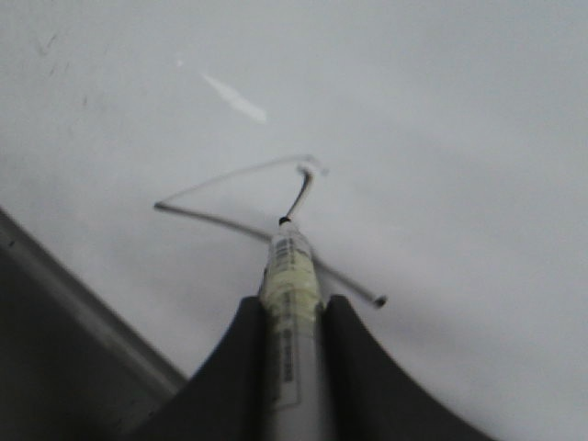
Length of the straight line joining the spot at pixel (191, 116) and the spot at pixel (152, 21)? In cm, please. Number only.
5
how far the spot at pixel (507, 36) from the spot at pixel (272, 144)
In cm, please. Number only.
9
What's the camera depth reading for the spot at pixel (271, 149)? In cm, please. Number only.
18
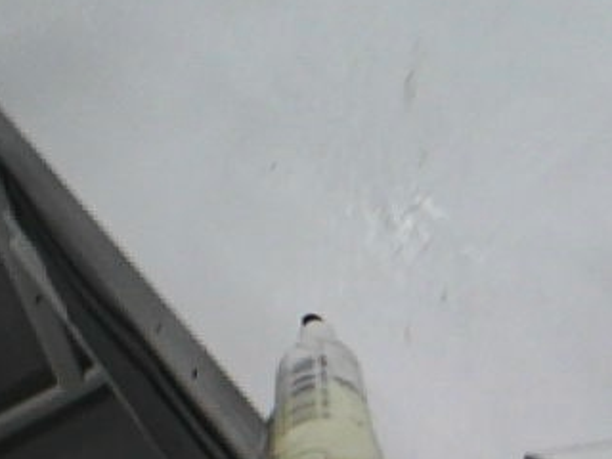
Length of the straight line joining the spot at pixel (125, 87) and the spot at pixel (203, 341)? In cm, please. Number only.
15
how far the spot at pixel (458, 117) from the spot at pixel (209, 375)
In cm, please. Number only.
15
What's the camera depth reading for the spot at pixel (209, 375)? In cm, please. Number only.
40
